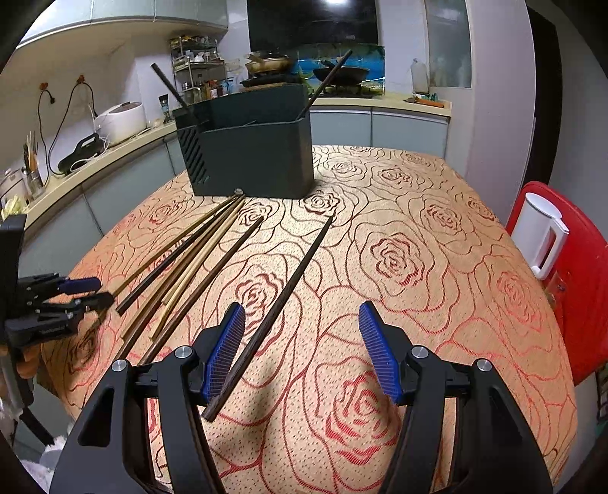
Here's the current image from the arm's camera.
Query: How far does the camera sit from the holder at (251, 151) in centimetres? Answer in JSON.
Result: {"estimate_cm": 30.3}
Query: How far does the camera sit from the dark chopstick at (276, 306) in centimetres? Answer in JSON.
Result: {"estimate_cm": 18.9}
Query: How far does the camera sit from the point at (254, 257) in centimetres? Answer in JSON.
Result: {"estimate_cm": 24.2}
Query: How far does the camera sit from the point at (280, 228) in centimetres? Answer in JSON.
Result: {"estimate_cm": 28.0}
Query: How far does the camera sit from the point at (283, 286) in centimetres? Answer in JSON.
Result: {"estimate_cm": 20.8}
Query: How far does the camera sit from the point at (404, 161) in centimetres? Answer in JSON.
Result: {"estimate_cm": 45.9}
Query: How far is the holder at (251, 151) away from the dark chopstick at (276, 306) in centimetres? Answer in JSON.
Result: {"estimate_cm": 22.2}
Query: Any idea how far the point at (283, 286) is from the point at (280, 228) in centimetres? Answer in JSON.
Result: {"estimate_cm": 9.4}
